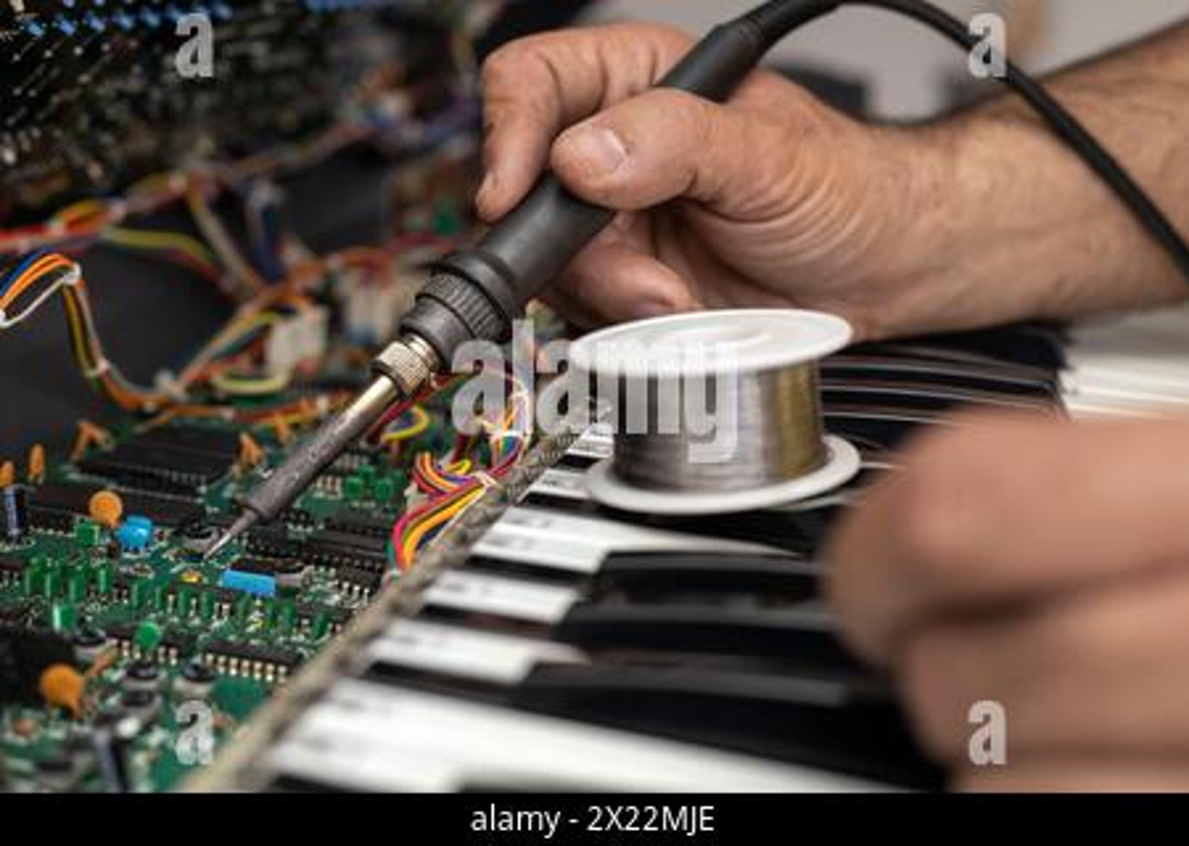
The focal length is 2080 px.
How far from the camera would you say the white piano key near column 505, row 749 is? 38.3 cm
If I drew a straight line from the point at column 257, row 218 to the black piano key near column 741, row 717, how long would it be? 39.3 cm
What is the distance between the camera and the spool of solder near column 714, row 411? 44.9 cm
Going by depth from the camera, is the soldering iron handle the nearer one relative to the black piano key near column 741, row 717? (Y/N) N
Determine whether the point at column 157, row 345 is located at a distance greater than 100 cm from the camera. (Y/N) N
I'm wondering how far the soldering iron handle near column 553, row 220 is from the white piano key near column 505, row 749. 19.0 cm
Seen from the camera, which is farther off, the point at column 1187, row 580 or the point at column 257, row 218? the point at column 257, row 218
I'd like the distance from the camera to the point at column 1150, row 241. 64.4 cm
